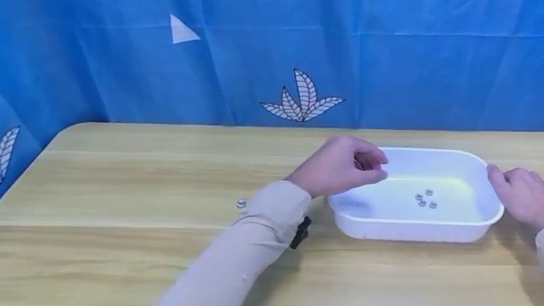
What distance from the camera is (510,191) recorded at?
0.53 metres

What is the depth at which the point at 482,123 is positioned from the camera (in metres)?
0.75

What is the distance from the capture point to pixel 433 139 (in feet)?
2.44

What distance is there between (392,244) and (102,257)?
1.263 feet

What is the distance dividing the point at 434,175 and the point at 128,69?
56.3cm

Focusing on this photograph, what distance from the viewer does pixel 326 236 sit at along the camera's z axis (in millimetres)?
602

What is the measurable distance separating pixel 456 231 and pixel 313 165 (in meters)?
0.23

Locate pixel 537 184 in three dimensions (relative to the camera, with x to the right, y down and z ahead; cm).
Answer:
(36.0, 4.9, 52.8)

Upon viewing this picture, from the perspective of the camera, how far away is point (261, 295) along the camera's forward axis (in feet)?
1.81

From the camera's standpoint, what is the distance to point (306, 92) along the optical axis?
75.3 centimetres

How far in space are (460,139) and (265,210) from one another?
0.46 meters

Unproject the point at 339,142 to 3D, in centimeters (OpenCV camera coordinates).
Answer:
(8.5, -1.4, 52.9)

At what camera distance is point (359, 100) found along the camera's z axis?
29.19 inches

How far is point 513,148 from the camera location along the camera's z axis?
71.4cm

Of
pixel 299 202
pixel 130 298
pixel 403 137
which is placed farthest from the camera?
pixel 403 137

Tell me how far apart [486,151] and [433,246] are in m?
0.26

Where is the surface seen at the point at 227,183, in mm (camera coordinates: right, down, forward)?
(-66, 52, 677)

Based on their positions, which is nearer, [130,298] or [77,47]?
[130,298]

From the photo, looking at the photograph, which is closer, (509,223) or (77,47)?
(509,223)

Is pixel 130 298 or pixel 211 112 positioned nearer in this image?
pixel 130 298

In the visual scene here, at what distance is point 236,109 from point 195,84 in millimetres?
88

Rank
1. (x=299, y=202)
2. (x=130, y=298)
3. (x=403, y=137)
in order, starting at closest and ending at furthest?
1. (x=299, y=202)
2. (x=130, y=298)
3. (x=403, y=137)

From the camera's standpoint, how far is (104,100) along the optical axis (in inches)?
32.99
